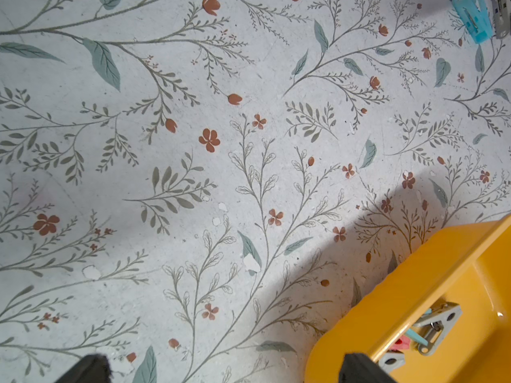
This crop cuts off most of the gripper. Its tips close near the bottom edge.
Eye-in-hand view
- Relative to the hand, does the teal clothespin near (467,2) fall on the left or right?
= right
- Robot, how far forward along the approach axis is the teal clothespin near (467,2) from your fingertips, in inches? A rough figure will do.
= 12
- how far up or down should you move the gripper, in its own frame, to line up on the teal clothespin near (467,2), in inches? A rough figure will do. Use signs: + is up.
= 6
